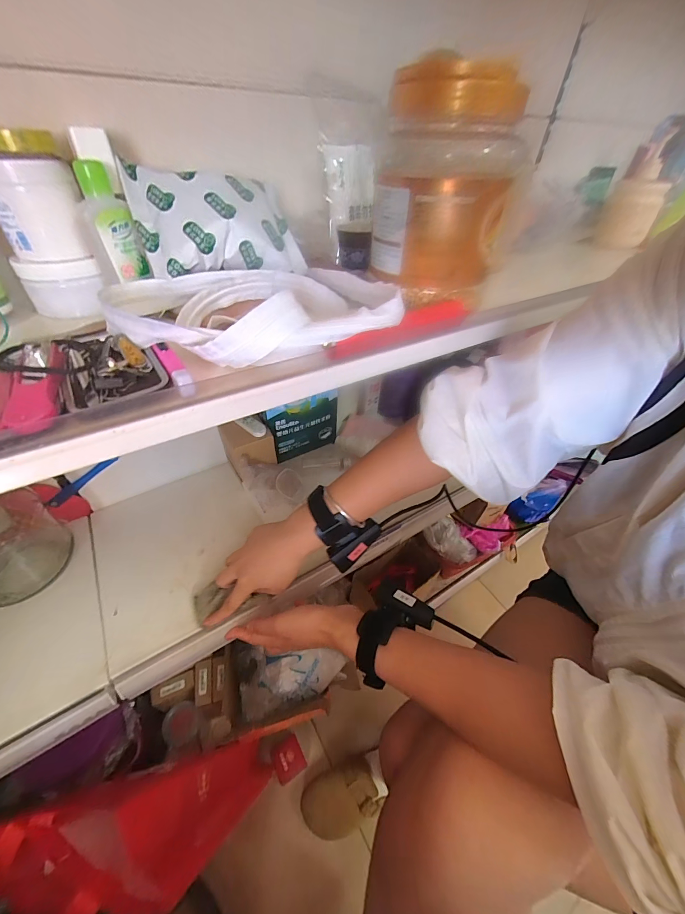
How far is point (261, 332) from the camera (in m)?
0.26
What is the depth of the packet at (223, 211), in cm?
32.8
